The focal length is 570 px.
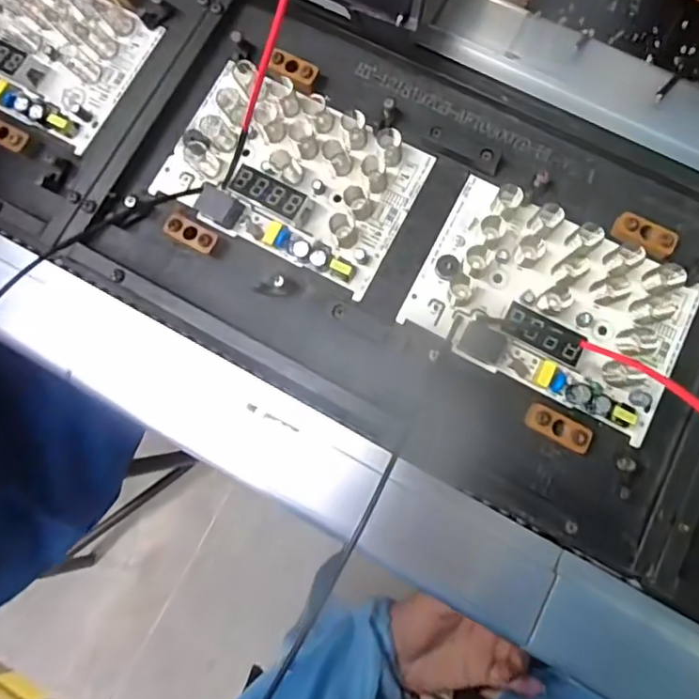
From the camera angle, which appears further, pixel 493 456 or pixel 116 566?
pixel 116 566

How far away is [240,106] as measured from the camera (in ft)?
1.023

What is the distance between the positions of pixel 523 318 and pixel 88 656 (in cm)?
112.1

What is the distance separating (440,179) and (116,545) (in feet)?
3.372

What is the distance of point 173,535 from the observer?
1.157 m

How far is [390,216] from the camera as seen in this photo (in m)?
0.305

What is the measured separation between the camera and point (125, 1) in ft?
1.040

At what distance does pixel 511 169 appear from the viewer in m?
0.300

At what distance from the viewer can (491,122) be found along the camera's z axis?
0.300m

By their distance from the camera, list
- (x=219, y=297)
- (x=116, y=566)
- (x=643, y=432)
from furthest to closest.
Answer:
(x=116, y=566) > (x=219, y=297) > (x=643, y=432)

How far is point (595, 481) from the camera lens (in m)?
0.288

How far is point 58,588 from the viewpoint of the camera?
1.103m

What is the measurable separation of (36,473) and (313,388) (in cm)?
28.1

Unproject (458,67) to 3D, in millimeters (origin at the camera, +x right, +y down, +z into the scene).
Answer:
(61, -156, 289)

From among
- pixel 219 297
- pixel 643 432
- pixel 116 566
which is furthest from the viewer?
pixel 116 566

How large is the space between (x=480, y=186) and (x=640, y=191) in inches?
3.38

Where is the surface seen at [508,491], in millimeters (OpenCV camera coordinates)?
(80, 67, 295)

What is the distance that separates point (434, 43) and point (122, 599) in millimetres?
1124

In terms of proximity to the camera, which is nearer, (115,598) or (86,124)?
(86,124)

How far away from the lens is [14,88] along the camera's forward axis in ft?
1.077

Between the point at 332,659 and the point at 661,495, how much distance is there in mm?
296

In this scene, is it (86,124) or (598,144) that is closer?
(598,144)

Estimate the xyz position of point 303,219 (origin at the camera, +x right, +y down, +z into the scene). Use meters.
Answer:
(-0.024, -0.074, 0.310)
